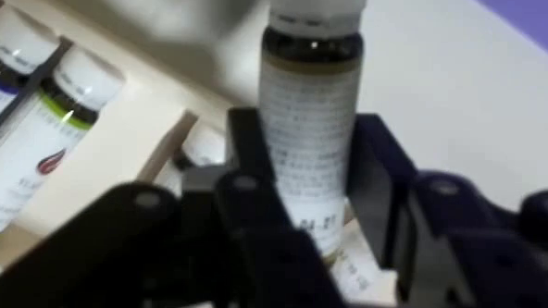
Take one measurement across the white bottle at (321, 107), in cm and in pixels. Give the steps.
Actual span ≈ 2.3 cm
Edge pixels: (259, 104), (356, 110)
Span in pixels = √((356 - 259)² + (110 - 104)²) = 97 px
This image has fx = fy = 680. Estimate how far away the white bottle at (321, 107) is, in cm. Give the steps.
Depth = focal length × actual span / span in pixels = 680 × 2.3 / 97 = 16.1 cm
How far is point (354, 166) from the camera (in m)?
0.16
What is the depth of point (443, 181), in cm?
12.9
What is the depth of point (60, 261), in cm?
10.3
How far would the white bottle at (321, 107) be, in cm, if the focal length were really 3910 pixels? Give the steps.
Depth = focal length × actual span / span in pixels = 3910 × 2.3 / 97 = 92.7 cm
